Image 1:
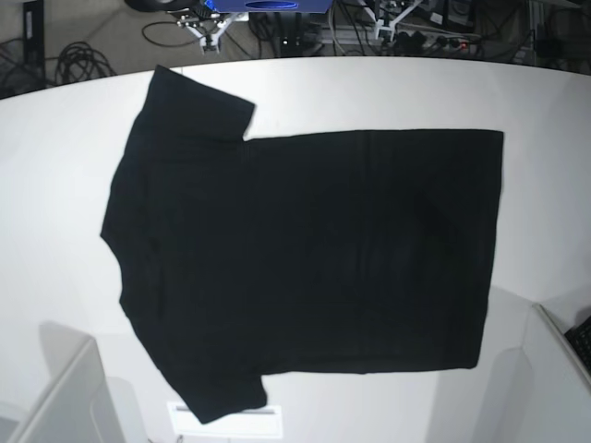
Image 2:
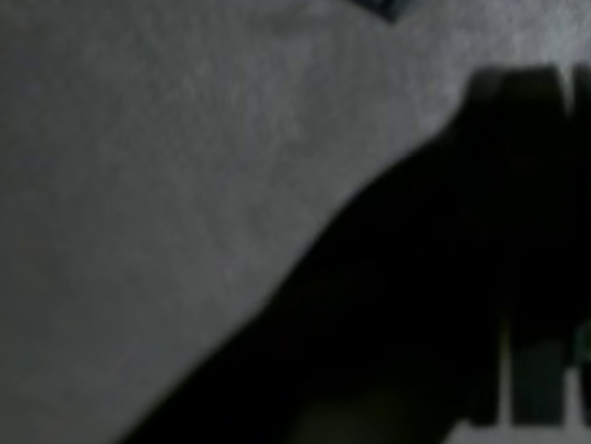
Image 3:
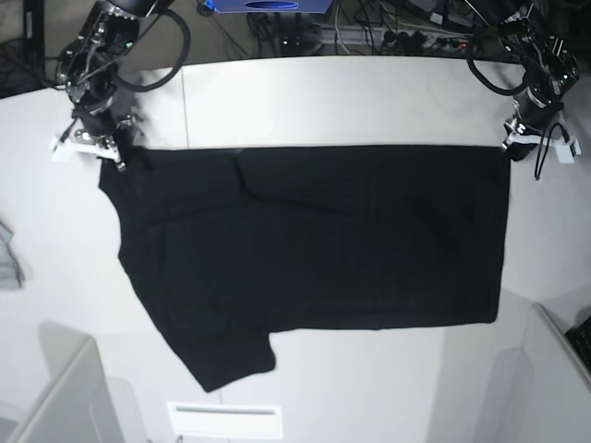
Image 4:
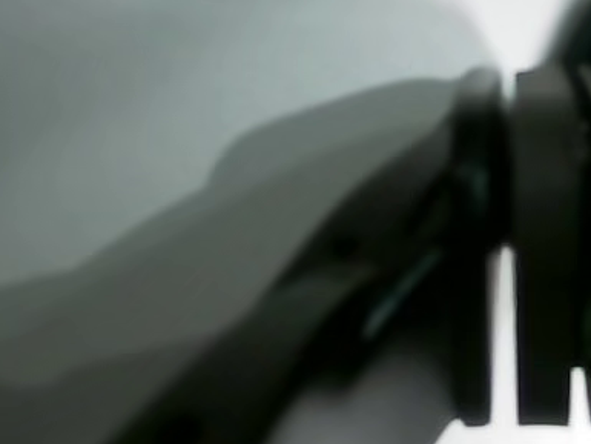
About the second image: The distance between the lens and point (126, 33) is 70.5 centimetres.
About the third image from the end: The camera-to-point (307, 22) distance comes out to 66.2 centimetres.
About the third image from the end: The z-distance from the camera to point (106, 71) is 73.2 centimetres.
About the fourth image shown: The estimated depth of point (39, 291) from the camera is 12.3 centimetres.
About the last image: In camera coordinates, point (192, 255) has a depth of 12.3 centimetres.
